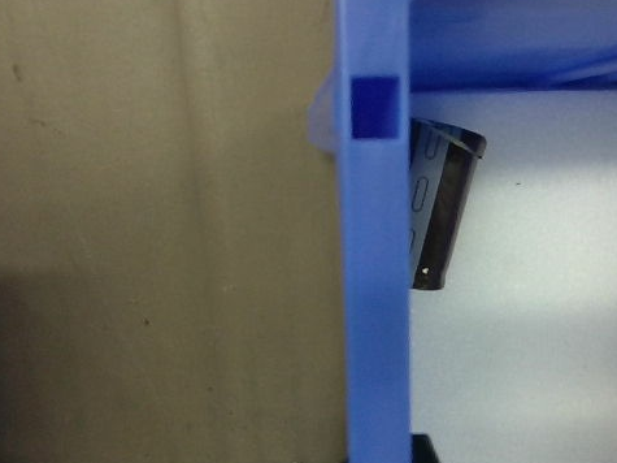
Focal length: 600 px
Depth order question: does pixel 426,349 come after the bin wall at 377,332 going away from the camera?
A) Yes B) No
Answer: A
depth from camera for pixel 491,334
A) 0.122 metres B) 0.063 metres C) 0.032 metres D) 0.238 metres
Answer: D
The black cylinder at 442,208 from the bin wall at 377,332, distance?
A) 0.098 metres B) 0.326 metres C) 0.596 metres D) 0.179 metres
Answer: A
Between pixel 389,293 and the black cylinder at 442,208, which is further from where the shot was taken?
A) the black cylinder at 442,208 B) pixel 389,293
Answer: A
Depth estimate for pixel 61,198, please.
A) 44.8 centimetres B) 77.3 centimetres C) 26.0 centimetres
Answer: C
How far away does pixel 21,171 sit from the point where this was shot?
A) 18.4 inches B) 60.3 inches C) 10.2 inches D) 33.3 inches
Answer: C
